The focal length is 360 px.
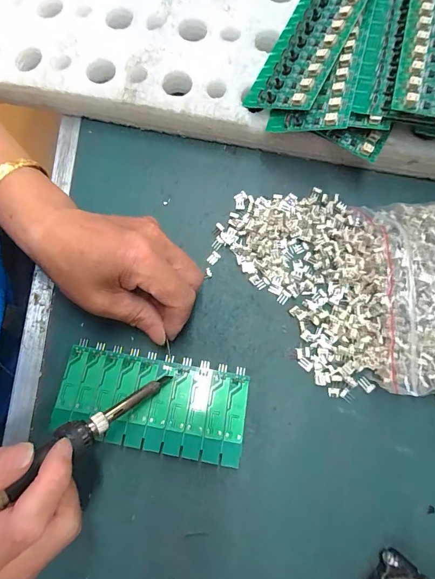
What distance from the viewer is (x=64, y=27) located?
1.025 ft

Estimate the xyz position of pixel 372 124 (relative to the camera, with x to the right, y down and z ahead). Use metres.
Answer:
(0.116, -0.126, 0.279)

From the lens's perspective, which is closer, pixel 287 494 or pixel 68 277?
pixel 68 277

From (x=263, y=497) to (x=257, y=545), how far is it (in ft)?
0.100

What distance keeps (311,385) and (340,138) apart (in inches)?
7.66

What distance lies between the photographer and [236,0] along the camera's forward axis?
0.329 meters

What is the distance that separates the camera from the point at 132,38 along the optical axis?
1.030 ft

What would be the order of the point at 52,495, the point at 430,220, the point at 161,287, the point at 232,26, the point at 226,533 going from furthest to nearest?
the point at 232,26 > the point at 430,220 > the point at 226,533 > the point at 161,287 > the point at 52,495

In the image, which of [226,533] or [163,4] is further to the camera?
[163,4]

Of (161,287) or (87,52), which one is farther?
(87,52)

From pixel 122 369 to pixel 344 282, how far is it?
0.616 feet

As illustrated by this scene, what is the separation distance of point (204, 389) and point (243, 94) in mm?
247

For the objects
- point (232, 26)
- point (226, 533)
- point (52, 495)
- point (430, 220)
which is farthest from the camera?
point (232, 26)

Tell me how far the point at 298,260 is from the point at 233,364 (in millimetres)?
101

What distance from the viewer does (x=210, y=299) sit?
0.299 m

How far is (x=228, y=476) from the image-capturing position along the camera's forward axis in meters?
0.270

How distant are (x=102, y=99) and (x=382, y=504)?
15.04 inches

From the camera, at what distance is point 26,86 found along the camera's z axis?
30.1cm

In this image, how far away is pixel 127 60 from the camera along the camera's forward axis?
1.009 feet

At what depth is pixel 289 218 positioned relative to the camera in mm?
303

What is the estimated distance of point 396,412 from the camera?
11.21 inches

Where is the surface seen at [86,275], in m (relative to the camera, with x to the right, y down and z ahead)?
(-0.086, -0.010, 0.228)

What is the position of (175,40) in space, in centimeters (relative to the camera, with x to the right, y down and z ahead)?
(-3.9, -22.6, 31.5)
